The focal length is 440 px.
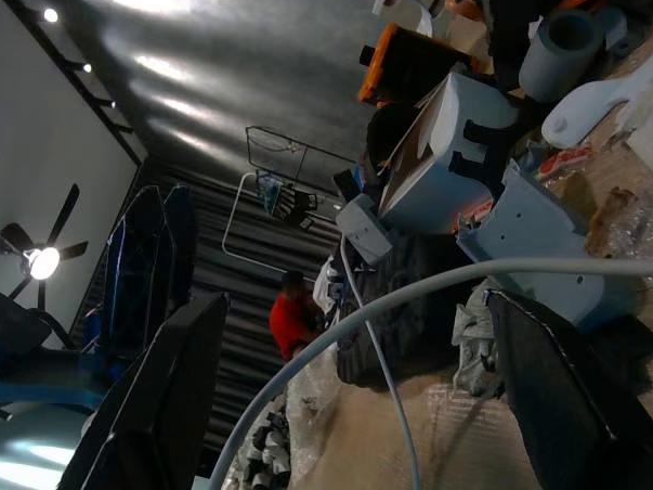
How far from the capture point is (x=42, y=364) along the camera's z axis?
0.835 ft

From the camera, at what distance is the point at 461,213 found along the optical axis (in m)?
0.309

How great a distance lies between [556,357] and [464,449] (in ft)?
0.582

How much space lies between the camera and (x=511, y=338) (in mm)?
96

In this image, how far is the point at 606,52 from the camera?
0.226m

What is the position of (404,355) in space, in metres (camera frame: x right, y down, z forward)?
(0.050, 0.071, 0.285)

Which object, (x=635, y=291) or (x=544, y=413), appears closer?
(x=544, y=413)

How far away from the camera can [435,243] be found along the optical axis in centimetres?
28.0

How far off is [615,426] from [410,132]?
0.356 metres

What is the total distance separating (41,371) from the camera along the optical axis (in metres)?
0.252

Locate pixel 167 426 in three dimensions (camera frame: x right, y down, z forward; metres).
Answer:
(-0.025, 0.029, 0.070)

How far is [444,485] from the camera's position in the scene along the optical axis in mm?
234

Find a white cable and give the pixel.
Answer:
[412,292]

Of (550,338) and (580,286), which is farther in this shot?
(580,286)

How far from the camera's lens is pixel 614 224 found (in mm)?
168

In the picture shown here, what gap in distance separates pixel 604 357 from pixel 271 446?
64.0cm

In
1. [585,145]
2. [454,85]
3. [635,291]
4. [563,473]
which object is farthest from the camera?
[454,85]
